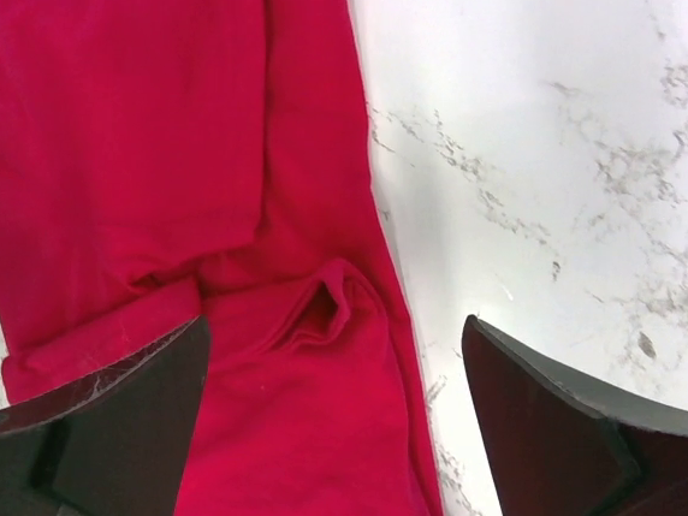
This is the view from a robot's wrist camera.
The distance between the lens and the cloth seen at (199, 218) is twenty-three centimetres.
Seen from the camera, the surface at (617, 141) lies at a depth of twenty-two centimetres.
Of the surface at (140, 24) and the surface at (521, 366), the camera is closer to the surface at (521, 366).
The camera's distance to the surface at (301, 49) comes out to twenty-three centimetres.
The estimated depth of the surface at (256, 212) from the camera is twenty-three centimetres.
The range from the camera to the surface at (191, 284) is twenty-three centimetres.
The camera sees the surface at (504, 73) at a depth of twenty-three centimetres.
